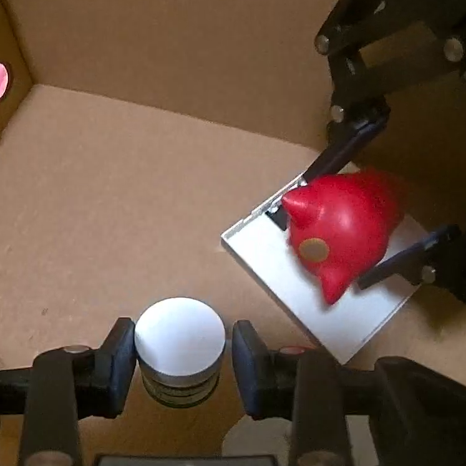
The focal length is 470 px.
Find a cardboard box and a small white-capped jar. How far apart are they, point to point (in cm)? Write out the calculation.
Cardboard box: at (98, 27), depth ≈ 24.4 cm
Small white-capped jar: at (179, 334), depth ≈ 14.3 cm
Gap across the image ≈ 15.0 cm
Depth gap = 24.4 - 14.3 = 10.1 cm
Total distance = sqrt(gap across the image^2 + depth gap^2) = sqrt(15.0^2 + 10.1^2) = 18.1 cm
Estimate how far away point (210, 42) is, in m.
0.23
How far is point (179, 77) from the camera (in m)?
0.26
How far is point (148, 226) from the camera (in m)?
0.25
